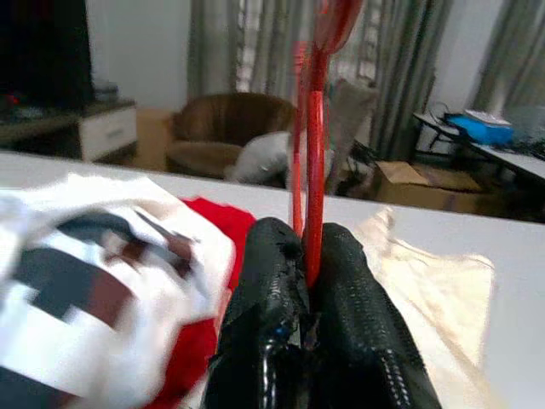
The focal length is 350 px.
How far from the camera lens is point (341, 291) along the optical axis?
6.5 centimetres

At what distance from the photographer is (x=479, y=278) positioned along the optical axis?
447 millimetres

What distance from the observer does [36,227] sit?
23.1 cm

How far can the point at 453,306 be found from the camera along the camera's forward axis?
0.380 meters

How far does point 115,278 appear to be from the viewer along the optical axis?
0.683 feet

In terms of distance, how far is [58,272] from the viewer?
20.7 centimetres

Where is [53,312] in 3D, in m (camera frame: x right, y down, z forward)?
(-0.118, 0.060, 0.187)

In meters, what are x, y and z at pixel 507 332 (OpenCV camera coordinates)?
(0.255, 0.141, 0.371)

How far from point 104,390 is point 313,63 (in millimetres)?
204

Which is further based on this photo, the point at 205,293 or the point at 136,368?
the point at 205,293

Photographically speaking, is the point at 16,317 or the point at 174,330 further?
the point at 174,330

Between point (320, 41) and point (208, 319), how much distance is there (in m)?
0.243

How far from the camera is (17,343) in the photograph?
0.578 ft

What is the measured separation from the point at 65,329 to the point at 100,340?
0.060 feet

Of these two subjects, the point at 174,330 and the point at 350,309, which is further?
the point at 174,330

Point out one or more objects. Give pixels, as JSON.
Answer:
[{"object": "red hanger", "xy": [311, 128]}]

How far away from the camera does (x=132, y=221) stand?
10.19 inches
